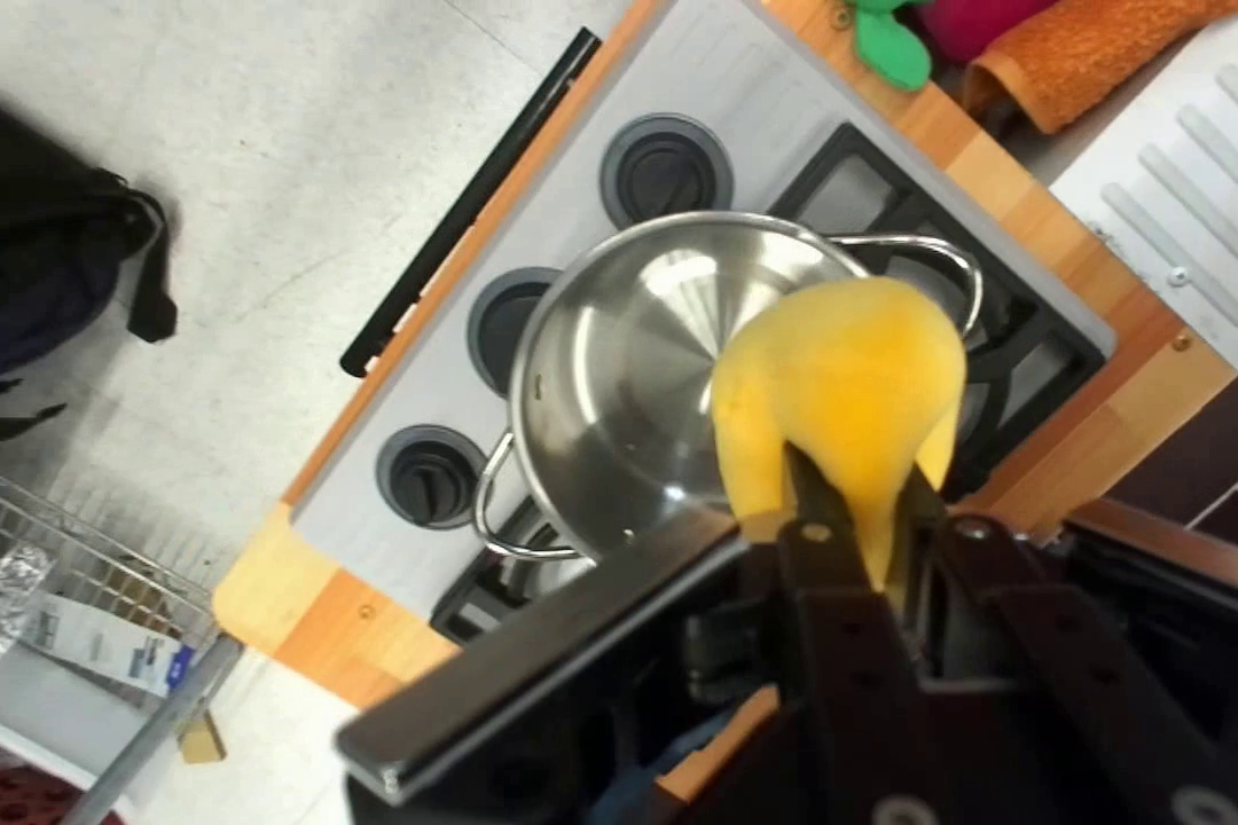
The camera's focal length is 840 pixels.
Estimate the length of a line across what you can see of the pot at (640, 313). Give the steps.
Physical size: about 18.7 cm
Edge pixels: (474, 515), (859, 235)
Apparent size = sqrt((859 - 474)^2 + (515 - 235)^2) = 476 px
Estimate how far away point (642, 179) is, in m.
0.306
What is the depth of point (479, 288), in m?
0.321
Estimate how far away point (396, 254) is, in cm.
103.9
